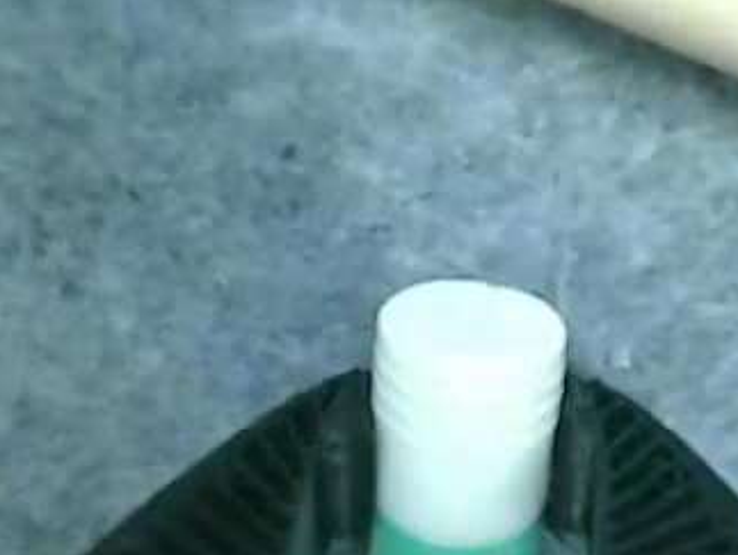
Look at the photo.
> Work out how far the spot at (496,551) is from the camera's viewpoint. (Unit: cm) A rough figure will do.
Around 11 centimetres.
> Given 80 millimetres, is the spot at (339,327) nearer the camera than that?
No.
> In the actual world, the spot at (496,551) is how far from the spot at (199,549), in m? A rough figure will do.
Around 0.03 metres.
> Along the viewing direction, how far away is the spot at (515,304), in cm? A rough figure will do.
Around 11 centimetres.
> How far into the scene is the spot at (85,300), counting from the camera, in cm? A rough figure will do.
Around 12 centimetres.
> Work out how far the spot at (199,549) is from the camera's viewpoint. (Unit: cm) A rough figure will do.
Around 10 centimetres.
